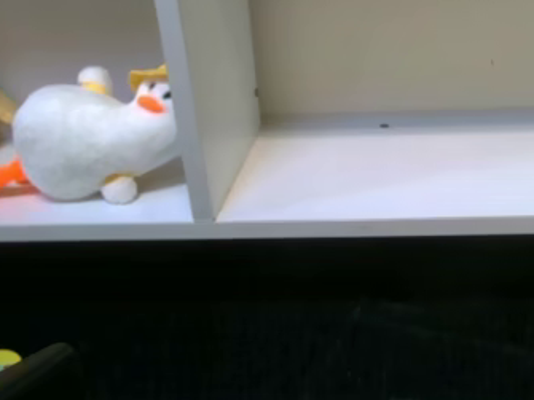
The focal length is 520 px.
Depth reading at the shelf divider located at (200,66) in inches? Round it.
approximately 12 inches

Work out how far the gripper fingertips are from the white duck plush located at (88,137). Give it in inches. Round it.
approximately 11 inches

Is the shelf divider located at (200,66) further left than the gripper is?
yes

